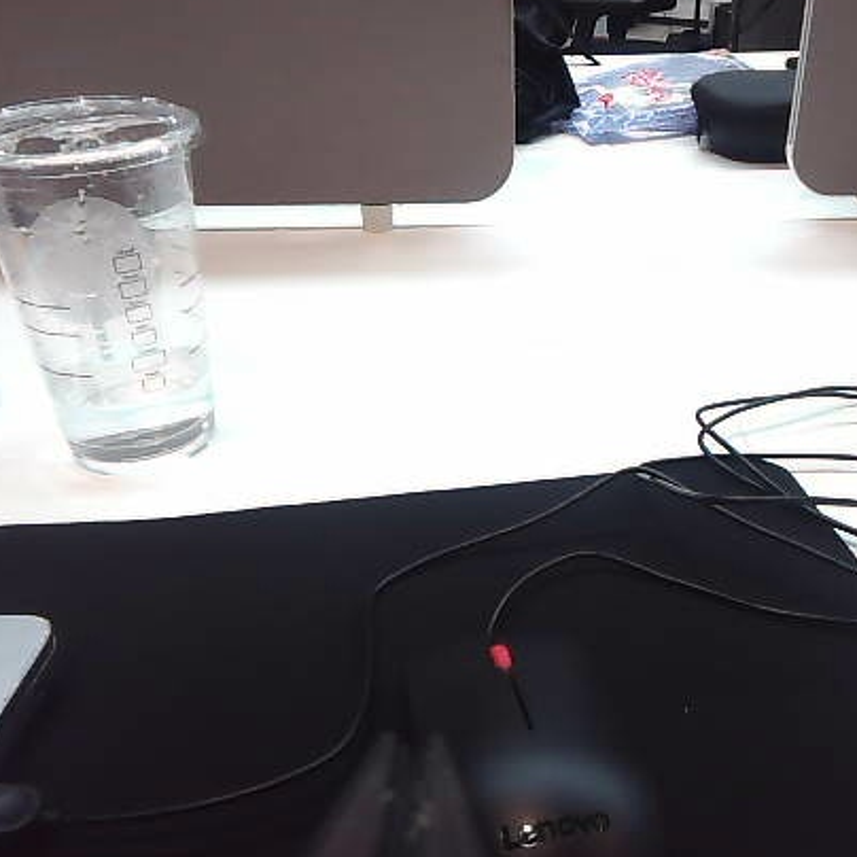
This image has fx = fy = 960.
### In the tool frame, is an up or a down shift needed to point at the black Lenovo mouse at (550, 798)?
To aim directly at the black Lenovo mouse at (550, 798), the end effector must shift, in its own frame, down.

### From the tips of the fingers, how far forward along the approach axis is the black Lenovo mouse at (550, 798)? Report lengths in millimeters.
The black Lenovo mouse at (550, 798) is 93 millimeters ahead.

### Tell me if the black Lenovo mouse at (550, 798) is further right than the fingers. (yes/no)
Yes

